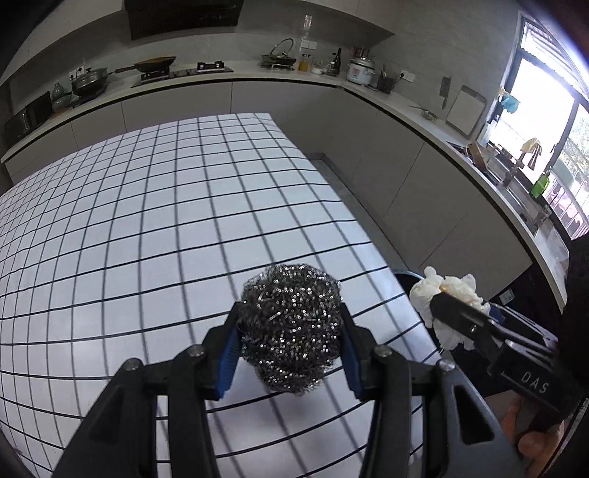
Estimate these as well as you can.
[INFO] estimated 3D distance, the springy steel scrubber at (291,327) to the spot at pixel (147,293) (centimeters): 16.8
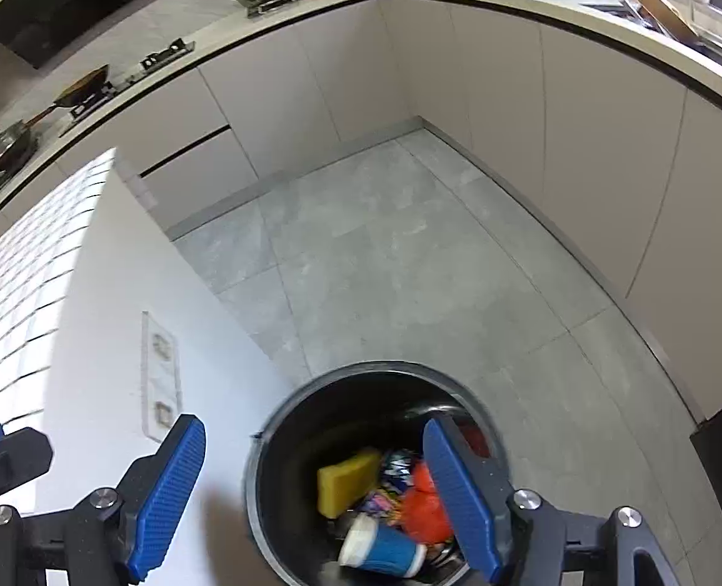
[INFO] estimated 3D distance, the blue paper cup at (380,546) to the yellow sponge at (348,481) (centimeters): 9.5
